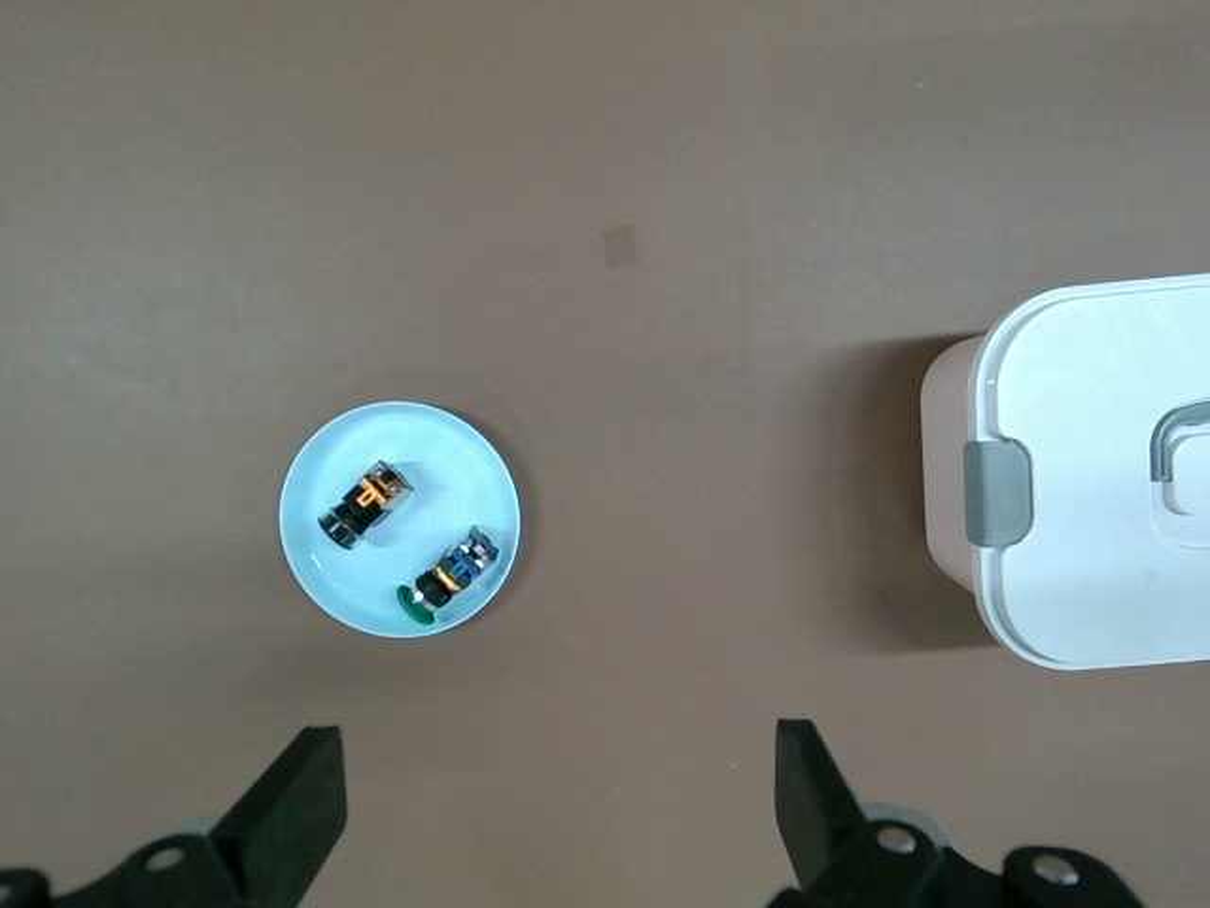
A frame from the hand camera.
Query: how wide would u say the light blue plate located at [460, 477] is
[cm] Digits only.
Result: 18.5
